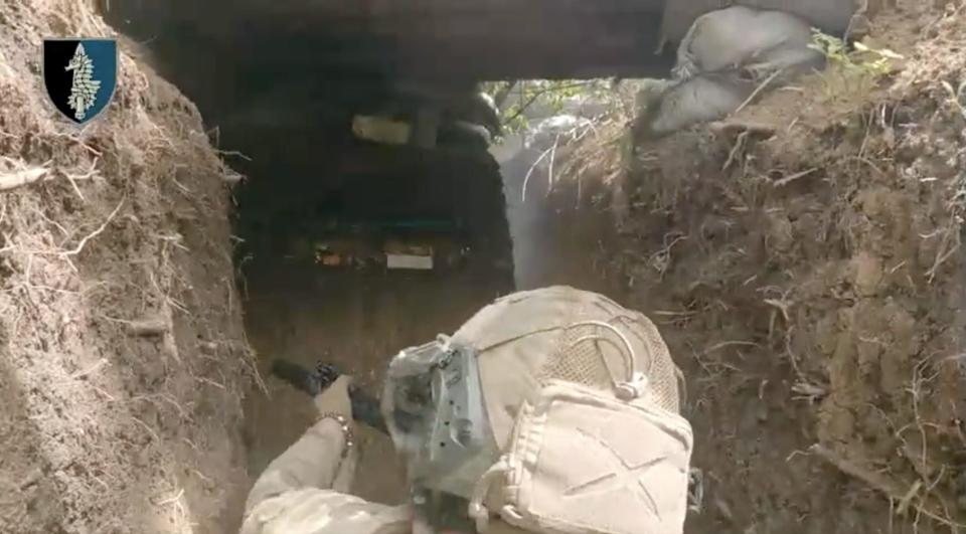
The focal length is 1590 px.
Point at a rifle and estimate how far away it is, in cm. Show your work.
Location: (326, 380)
Opposite edges: (275, 360), (387, 428)
Span in the image = √((387 − 275)² + (428 − 360)²) = 131 px
Real span ≈ 30.0 cm
Depth = focal length × real span / span in the image = 1590 × 30.0 / 131 = 364.1 cm
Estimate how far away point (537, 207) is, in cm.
437.3
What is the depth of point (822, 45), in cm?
389.3
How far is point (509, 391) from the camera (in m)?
2.72
